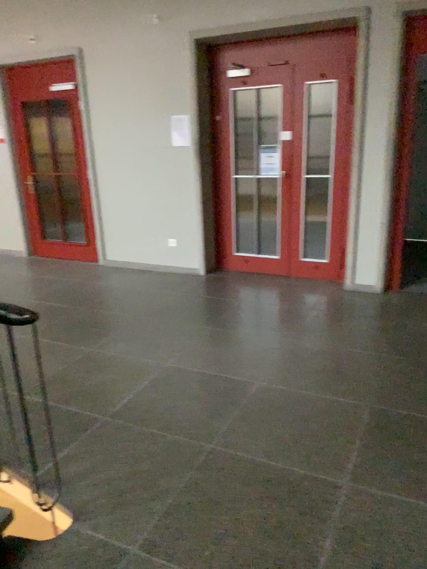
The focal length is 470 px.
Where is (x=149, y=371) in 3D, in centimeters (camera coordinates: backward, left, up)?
(-319, 43, -63)

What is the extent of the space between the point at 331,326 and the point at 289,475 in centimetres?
182

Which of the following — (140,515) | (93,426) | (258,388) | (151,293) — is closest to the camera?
(140,515)

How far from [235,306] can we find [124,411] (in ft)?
5.91

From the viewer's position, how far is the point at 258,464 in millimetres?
2240

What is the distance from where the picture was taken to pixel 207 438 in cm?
246

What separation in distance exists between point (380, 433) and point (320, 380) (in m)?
0.60

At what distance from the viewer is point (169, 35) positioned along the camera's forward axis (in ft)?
15.3

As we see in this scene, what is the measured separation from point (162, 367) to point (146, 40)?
3.41 m

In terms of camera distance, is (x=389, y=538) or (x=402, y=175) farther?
(x=402, y=175)

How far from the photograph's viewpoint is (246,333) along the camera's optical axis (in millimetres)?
3729

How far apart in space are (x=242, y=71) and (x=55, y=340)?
3182 millimetres

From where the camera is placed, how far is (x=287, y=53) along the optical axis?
4512 mm

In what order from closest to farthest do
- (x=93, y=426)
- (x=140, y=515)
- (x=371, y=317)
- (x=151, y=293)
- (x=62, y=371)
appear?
(x=140, y=515) < (x=93, y=426) < (x=62, y=371) < (x=371, y=317) < (x=151, y=293)

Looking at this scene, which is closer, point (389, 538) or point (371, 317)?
point (389, 538)

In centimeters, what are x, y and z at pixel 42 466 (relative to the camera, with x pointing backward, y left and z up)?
(-231, 84, -93)

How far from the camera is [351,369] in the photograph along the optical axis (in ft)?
10.2

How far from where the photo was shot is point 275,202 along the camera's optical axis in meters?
4.99

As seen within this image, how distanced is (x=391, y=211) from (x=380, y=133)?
0.71 m

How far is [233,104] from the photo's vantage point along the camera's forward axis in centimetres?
491

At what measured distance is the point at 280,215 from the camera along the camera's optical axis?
16.3 feet

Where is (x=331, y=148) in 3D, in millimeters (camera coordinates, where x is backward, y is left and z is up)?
(-4570, -1156, 1259)

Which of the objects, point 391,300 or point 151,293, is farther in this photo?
point 151,293
